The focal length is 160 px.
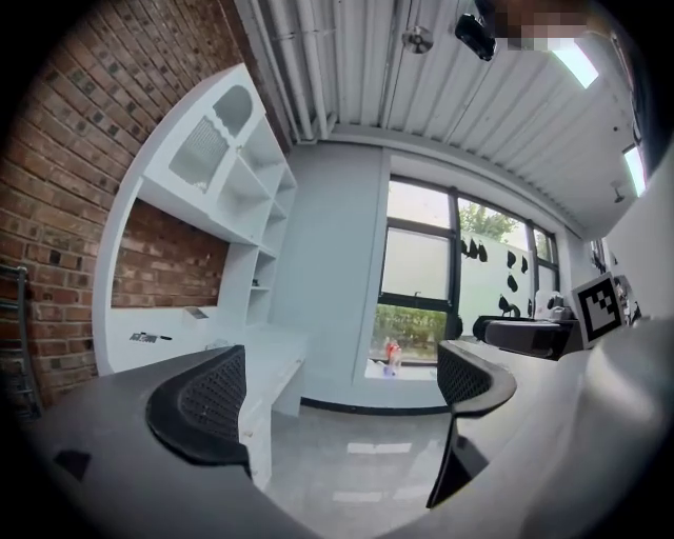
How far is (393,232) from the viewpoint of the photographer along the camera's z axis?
5.543 ft

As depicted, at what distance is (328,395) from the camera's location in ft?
3.771

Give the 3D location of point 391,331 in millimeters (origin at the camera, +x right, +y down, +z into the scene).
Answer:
(503, 649, 1545)

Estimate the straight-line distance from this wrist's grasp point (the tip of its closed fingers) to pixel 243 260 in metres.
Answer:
0.997

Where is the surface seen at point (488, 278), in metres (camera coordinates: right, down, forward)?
(1.844, 0.128, 1.605)

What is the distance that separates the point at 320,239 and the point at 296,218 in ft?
1.017

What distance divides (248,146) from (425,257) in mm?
1882

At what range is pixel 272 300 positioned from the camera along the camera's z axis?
124.6 centimetres

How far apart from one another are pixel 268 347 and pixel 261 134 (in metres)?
1.190

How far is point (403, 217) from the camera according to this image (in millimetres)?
1721

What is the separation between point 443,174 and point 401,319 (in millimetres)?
1791

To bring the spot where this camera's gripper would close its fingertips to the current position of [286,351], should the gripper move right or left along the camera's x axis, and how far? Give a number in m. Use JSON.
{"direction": "left", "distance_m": 0.276}

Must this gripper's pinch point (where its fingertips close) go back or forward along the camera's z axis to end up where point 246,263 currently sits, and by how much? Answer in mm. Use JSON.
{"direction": "forward", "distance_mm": 775}

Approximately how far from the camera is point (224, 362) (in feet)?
0.237

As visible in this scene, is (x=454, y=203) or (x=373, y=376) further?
(x=454, y=203)

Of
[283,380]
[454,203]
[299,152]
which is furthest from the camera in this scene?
[454,203]

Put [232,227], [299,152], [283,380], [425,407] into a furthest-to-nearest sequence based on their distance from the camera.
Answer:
[299,152] > [425,407] > [232,227] > [283,380]

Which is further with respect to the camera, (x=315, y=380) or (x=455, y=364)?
(x=315, y=380)

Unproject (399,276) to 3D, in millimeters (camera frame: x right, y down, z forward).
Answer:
(598, 83, 1610)

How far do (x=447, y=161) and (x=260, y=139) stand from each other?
1950 mm

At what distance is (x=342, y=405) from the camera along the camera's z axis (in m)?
1.140

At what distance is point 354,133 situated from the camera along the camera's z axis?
4.745ft

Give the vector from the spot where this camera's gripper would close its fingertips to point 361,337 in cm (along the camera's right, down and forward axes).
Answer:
(14.9, 51.2, 112.7)

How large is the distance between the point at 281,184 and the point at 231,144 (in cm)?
76.9

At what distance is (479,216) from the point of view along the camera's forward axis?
1.739 m

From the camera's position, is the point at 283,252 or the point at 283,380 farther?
the point at 283,252

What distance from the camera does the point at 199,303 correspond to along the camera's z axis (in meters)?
0.791
